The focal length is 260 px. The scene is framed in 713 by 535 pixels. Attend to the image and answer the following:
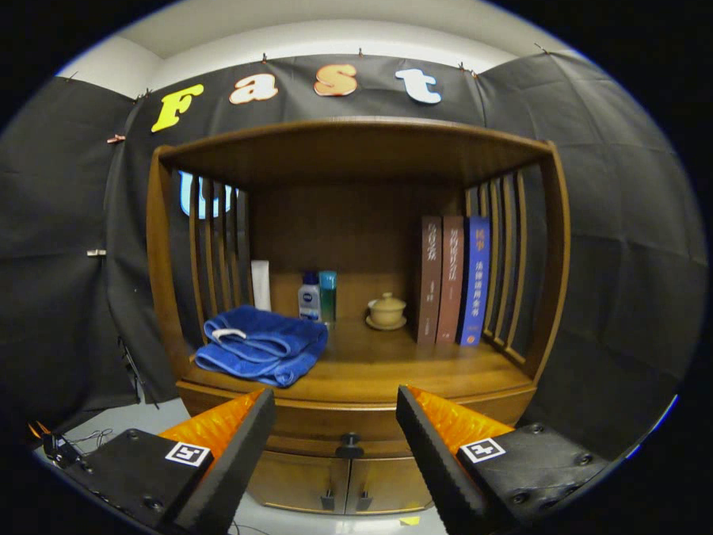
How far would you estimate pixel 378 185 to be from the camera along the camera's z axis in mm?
588

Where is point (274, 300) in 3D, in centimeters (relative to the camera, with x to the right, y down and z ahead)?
(-20.9, 9.6, 63.3)

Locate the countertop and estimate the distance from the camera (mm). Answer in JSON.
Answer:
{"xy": [425, 368], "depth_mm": 365}

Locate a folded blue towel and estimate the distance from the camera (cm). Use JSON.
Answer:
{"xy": [261, 345], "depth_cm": 34.8}

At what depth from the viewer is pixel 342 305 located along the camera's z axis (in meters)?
0.627

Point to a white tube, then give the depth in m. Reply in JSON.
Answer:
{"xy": [261, 284], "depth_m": 0.546}

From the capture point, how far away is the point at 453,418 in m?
0.093

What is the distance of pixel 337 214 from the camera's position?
1.976 feet

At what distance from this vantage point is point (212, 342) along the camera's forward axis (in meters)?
0.345

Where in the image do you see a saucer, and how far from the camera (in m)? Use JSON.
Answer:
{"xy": [383, 327], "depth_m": 0.531}

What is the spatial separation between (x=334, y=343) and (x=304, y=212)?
0.356 m

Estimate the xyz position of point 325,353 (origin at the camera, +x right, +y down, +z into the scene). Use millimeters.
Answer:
(-52, 172, 426)

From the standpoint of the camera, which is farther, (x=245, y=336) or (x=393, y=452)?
(x=245, y=336)

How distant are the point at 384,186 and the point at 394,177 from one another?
0.243ft

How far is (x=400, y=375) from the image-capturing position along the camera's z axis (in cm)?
35.0

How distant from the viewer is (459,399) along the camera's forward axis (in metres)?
0.276

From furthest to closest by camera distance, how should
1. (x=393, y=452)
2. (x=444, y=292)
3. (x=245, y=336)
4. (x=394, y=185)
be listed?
(x=394, y=185)
(x=444, y=292)
(x=245, y=336)
(x=393, y=452)

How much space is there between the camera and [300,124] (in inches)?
9.81

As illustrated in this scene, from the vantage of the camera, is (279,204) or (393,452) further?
(279,204)

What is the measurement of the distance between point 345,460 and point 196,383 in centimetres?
25.0

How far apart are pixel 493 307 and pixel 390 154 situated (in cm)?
36.6
